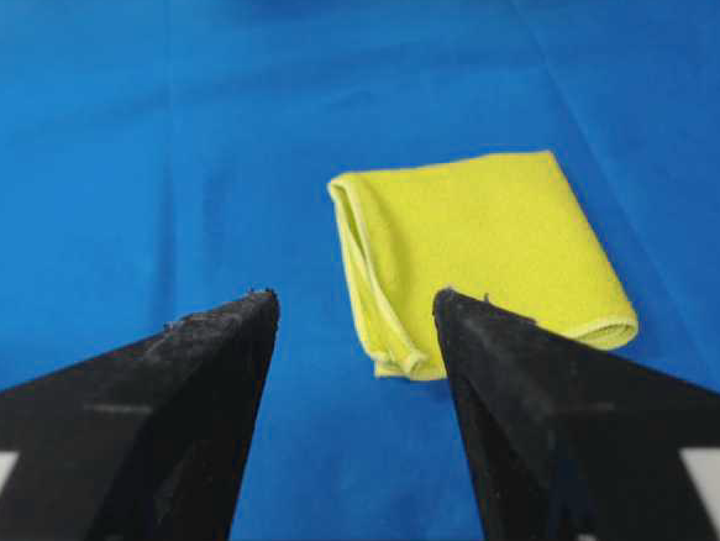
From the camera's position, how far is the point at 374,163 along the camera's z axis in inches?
20.75

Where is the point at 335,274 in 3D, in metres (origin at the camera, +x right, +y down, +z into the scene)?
(-0.014, 0.002, 0.464)

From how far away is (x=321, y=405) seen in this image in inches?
15.96

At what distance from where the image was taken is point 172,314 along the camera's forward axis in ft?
1.49

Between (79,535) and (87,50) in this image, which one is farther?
(87,50)

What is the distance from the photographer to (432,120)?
55.3 centimetres

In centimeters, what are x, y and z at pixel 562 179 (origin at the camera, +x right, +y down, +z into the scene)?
(12.3, -5.5, 48.6)

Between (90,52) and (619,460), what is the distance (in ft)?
2.12

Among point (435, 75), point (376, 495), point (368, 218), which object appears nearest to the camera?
point (376, 495)

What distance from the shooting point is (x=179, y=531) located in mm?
115

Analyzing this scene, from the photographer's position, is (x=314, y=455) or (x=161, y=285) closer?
(x=314, y=455)

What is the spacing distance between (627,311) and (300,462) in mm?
181

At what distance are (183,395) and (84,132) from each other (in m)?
0.52

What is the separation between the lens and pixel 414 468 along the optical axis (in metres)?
0.38

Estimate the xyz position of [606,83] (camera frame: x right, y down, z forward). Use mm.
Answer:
(175, -132, 566)

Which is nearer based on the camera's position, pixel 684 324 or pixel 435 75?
pixel 684 324

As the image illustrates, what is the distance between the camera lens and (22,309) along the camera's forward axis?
466 millimetres

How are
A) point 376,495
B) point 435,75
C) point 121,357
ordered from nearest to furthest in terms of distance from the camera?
point 121,357 < point 376,495 < point 435,75

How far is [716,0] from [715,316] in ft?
1.06

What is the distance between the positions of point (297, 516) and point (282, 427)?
4.8cm

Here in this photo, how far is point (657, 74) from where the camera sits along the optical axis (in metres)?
0.57

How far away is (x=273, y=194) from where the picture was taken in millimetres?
515
